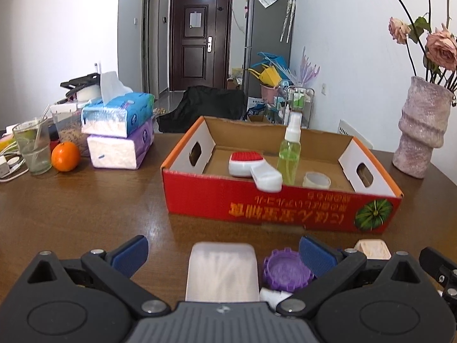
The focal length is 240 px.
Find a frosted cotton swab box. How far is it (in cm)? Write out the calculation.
Pixel: (222, 272)
Edge pixels: (187, 271), (258, 274)
Apparent size = √((258 - 187)² + (274 - 271)²) = 71 px
Real size ≈ 6.3 cm
Depth = focal length · real size / apparent size = 240 · 6.3 / 71 = 21.3 cm
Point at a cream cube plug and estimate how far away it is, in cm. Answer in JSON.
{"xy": [372, 249], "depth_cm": 22.7}
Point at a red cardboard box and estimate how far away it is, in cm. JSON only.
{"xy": [288, 212], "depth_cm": 28.9}
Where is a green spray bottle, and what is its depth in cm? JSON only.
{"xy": [288, 154], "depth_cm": 33.6}
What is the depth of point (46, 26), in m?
1.824
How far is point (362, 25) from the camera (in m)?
0.994
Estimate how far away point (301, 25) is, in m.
2.048
